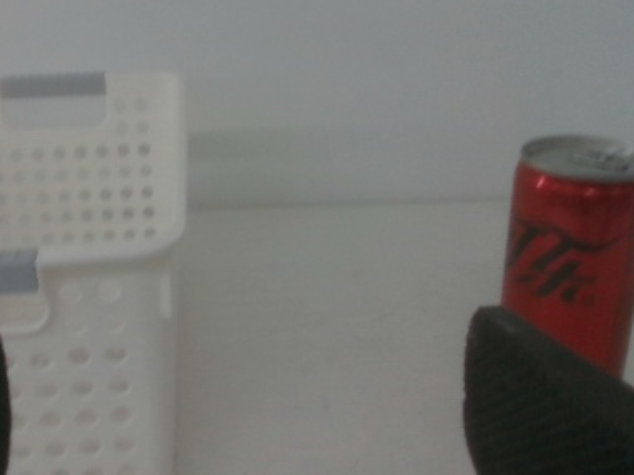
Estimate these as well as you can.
Would you say the red can is left or right of the gripper?
Right
How far forward is the red can, measured from the fingertips along where the gripper points? Roughly is fine.
~7 in
